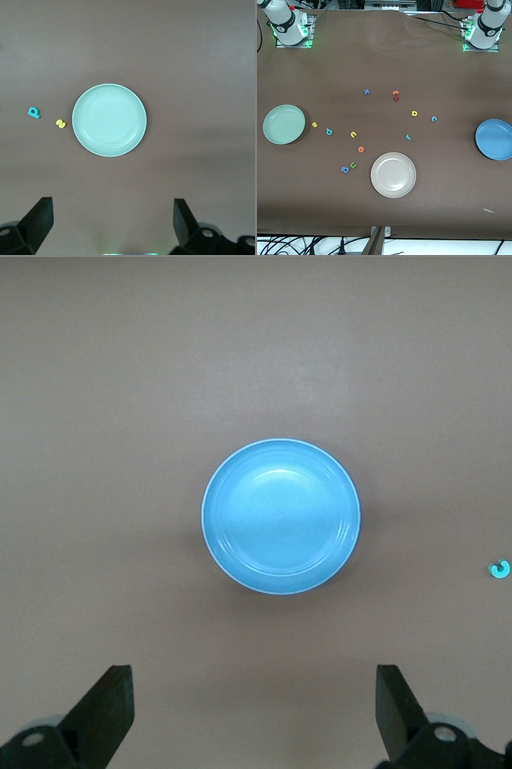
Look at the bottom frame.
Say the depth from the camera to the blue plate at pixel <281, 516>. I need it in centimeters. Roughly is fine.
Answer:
approx. 53 centimeters
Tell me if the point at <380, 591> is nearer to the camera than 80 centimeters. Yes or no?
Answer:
yes
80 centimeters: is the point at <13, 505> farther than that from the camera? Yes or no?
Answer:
no
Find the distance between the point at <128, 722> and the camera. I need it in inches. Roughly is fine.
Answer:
approx. 6 inches
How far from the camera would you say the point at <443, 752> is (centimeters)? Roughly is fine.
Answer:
approx. 9 centimeters
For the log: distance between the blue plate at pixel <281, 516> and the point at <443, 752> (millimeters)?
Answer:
approx. 435 millimeters
